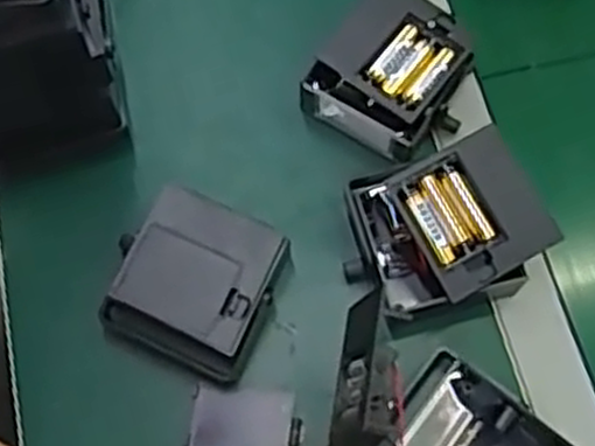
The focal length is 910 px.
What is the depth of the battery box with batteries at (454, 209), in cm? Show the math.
Edges: (344, 268), (534, 188)
Real span ~ 12.7 cm
Span in pixels = sqrt((534 - 344)**2 + (268 - 188)**2) = 206 px
Distance from the camera = focal length * real span / span in pixels = 910 * 12.7 / 206 = 56.1 cm
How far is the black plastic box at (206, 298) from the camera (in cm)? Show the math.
Edges: (226, 205), (161, 355)
Real span ~ 9.9 cm
Span in pixels = sqrt((226 - 161)**2 + (355 - 205)**2) = 163 px
Distance from the camera = focal length * real span / span in pixels = 910 * 9.9 / 163 = 55.3 cm
